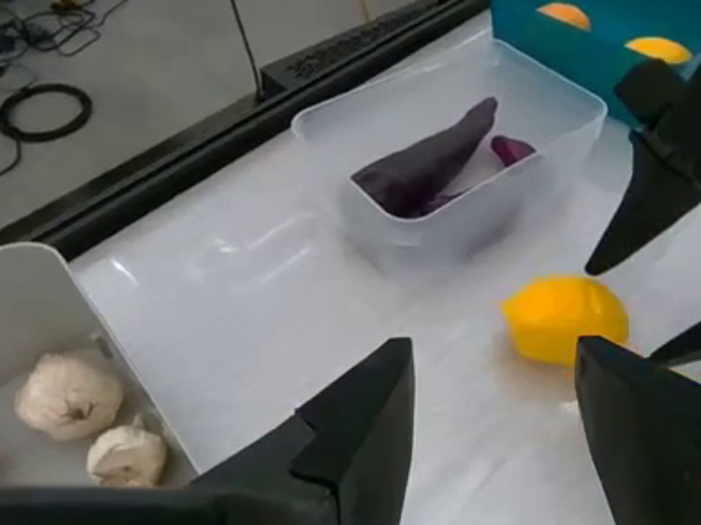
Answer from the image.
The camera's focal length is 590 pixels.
Q: If the purple eggplant located at (403, 181) were shoved straight away from the yellow fruit located at (564, 307), which way would it slide in the camera's view, left or right?
A: left
Q: After a left-right flip of the picture, where would the purple eggplant located at (403, 181) sit relative to the yellow fruit located at (564, 307): right or left?
A: right
